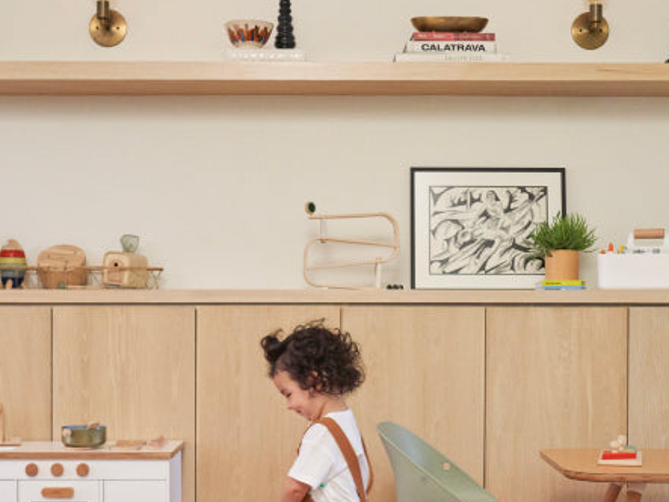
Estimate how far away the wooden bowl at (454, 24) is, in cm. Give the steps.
Edges: (412, 24), (487, 24)
Actual size: about 27.9 cm
Size in the image = 487 - 412 = 75 px
Focal length: about 1090 px
Depth = focal length * actual size / size in the image = 1090 * 27.9 / 75 = 405.5 cm
